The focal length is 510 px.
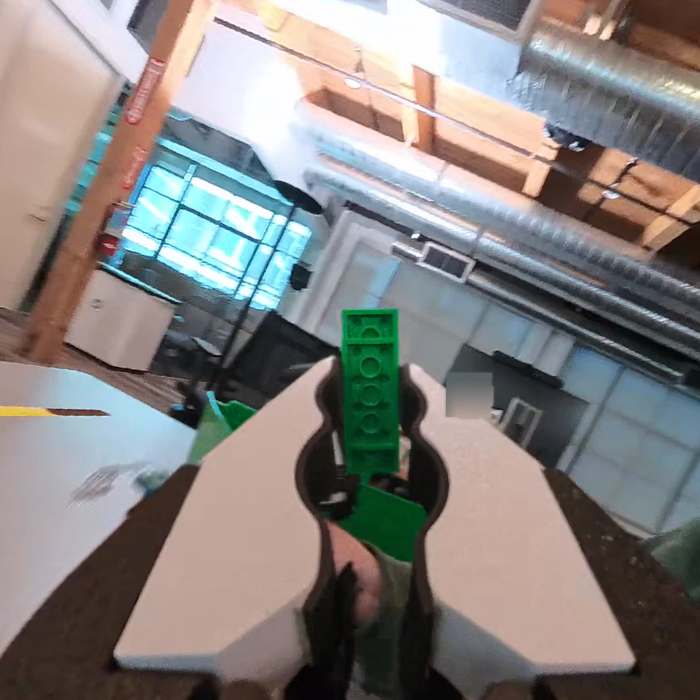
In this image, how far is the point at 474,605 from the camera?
0.212ft

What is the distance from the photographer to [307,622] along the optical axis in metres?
0.065

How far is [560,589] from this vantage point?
0.067 m

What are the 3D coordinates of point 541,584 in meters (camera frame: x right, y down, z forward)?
(0.028, 0.034, 0.067)

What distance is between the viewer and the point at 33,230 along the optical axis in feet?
16.154

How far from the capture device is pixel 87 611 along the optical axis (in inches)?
2.60

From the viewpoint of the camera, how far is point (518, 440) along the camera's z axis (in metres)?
2.905

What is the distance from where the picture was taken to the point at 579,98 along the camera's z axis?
2.681 metres

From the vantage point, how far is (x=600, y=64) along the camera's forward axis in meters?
2.586

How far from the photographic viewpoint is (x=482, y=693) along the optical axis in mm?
63
